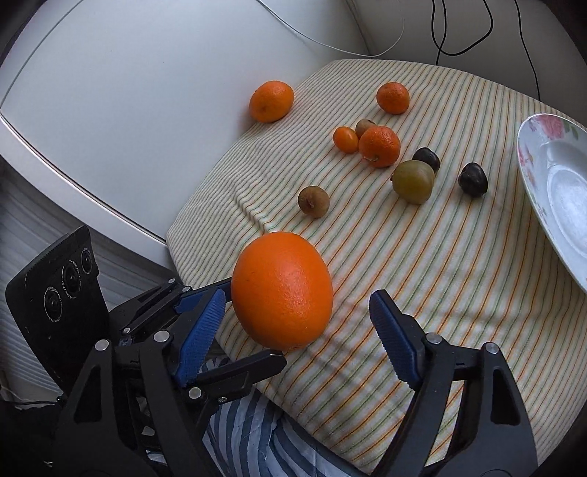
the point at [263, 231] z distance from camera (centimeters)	20.8
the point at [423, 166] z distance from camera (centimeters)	13.6
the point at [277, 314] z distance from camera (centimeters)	10.8
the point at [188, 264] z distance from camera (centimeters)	25.0
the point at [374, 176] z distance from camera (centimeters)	18.4
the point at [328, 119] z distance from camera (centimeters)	25.5
